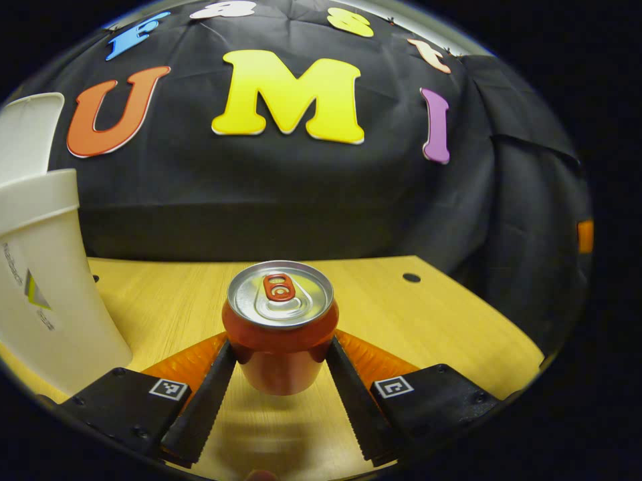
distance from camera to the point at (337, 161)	44.8 cm
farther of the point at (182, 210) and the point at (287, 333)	the point at (182, 210)
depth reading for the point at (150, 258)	41.0 cm
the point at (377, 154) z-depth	46.4 cm
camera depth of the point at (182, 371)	7.1 cm
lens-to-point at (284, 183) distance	43.7 cm
